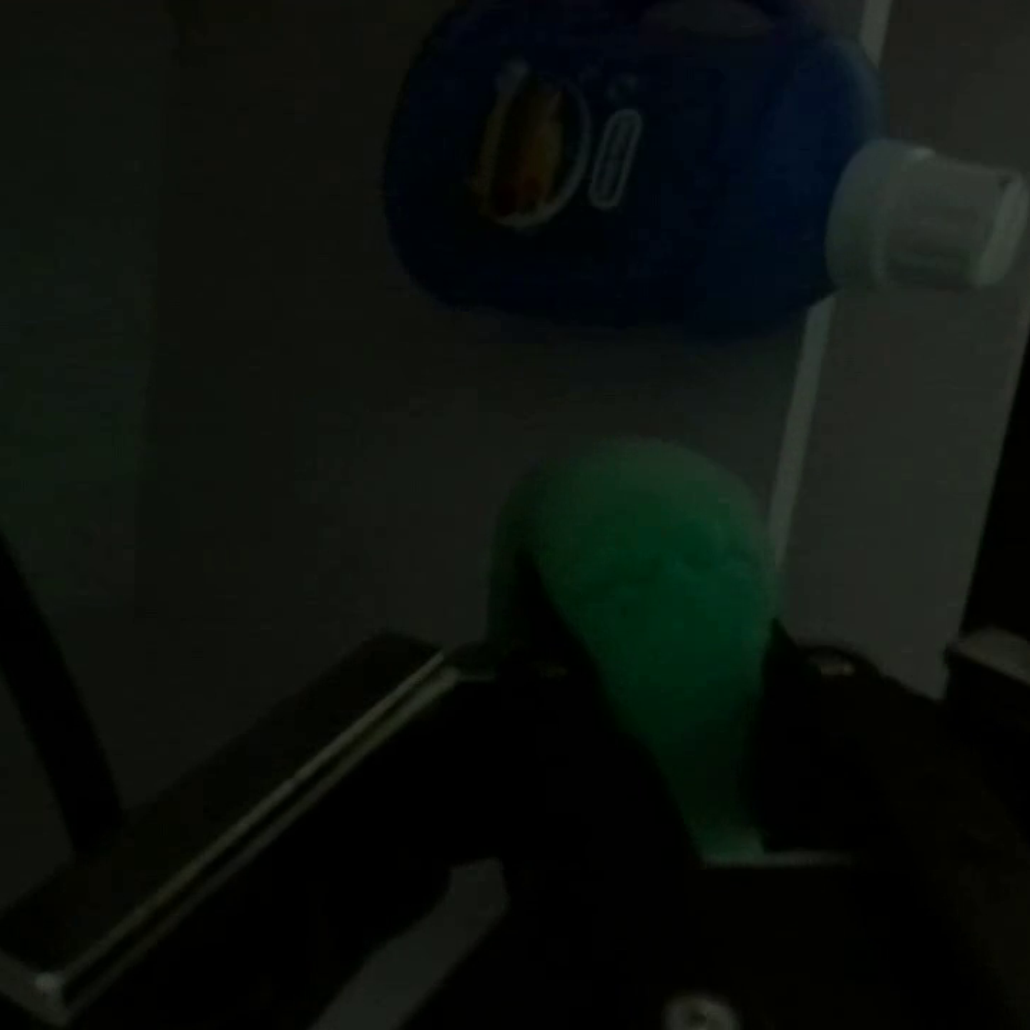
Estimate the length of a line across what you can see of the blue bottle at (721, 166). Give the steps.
Real size: about 11.9 cm
Opposite edges: (385, 166), (979, 166)
Size in pixels = 979 - 385 = 594 px
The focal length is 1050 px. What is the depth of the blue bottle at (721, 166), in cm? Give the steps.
Distance = focal length * real size / size in pixels = 1050 * 11.9 / 594 = 21.0 cm
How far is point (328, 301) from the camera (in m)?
0.309
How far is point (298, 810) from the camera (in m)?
0.106
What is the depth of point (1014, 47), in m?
0.276
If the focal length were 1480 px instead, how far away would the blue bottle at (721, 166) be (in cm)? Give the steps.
Distance = focal length * real size / size in pixels = 1480 * 11.9 / 594 = 29.6 cm
